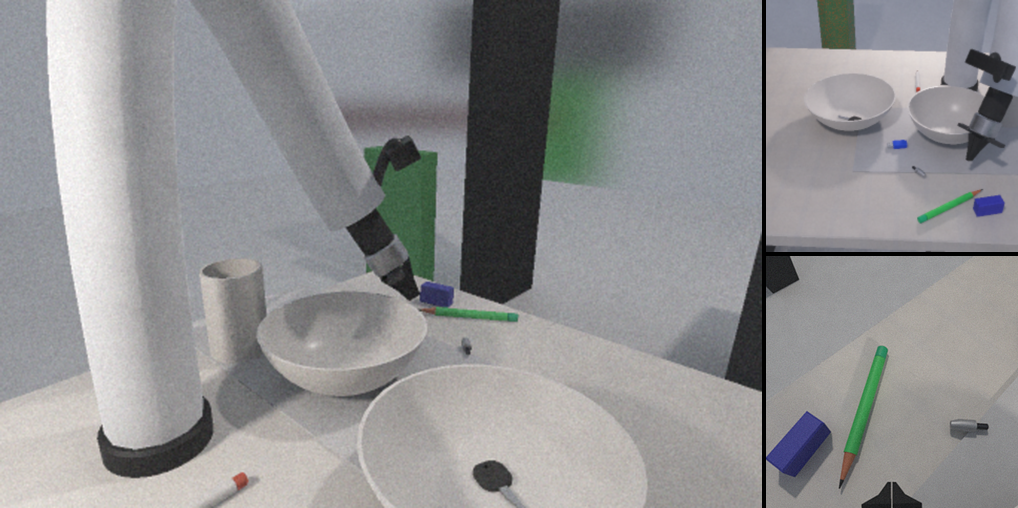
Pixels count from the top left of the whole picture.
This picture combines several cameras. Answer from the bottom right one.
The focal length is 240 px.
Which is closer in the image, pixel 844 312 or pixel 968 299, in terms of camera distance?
pixel 968 299

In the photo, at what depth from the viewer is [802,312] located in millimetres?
1120

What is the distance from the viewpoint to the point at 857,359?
0.811 feet

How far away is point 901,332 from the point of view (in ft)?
0.863

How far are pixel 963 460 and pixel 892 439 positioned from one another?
0.200 ft

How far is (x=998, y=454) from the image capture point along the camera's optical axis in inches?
7.87

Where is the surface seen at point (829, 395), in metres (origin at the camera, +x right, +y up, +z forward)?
(-0.058, -0.013, 0.229)

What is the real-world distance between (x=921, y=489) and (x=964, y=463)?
0.041m

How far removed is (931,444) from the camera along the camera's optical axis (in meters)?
0.207

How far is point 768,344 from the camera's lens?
40.86 inches

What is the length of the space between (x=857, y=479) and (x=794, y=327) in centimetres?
102.0

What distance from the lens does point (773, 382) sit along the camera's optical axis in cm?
95.1

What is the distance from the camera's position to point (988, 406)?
22.3 centimetres

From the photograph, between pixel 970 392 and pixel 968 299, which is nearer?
pixel 970 392

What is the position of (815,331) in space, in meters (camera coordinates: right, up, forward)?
(-0.333, 0.217, 1.067)

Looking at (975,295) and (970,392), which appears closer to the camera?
(970,392)

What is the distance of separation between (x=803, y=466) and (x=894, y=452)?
2.91 inches

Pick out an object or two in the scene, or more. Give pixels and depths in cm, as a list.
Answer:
- plug [967, 425]: 20.1 cm
- marker [863, 412]: 20.9 cm
- block [799, 445]: 18.0 cm
